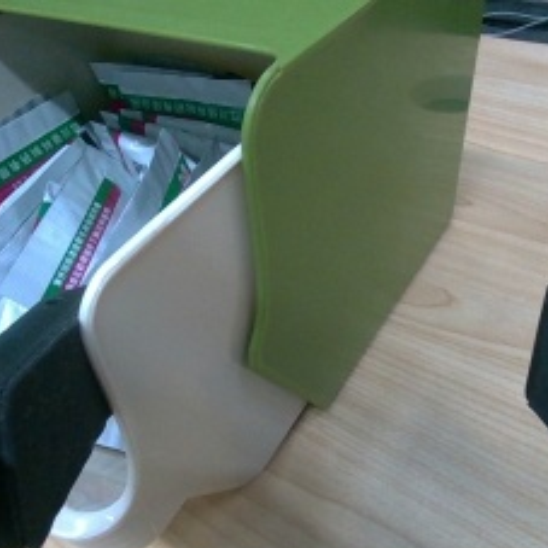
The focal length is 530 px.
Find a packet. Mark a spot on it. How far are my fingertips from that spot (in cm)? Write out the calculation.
Where the fingertips would meet: at (311, 320), depth ≈ 11.2 cm
Packet: at (189, 95), depth ≈ 18.4 cm
Ahead = object depth - fingertip depth = 18.4 - 11.2 = 7.2 cm
Right of the fingertips ≈ -3.7 cm
Down from the fingertips ≈ -7.4 cm
Distance = √(ahead² + right² + down²) = √(7.2² + (-3.7)² + (-7.4)²) = 11.0 cm
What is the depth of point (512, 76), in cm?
33.8
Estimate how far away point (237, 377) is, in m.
0.128
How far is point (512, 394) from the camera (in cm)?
18.6
